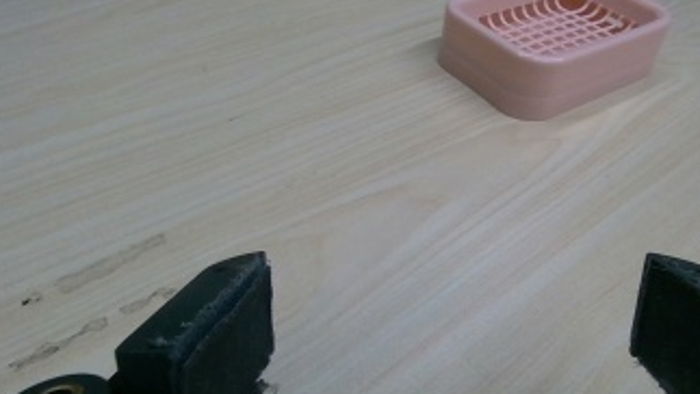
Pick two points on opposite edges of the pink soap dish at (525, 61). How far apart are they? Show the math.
Actual span ≈ 12.6 cm
Edges: (441, 54), (655, 54)
Apparent span = 655 - 441 = 214 px
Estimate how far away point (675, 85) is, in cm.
28.9
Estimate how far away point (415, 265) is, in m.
0.190
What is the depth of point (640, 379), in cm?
16.6
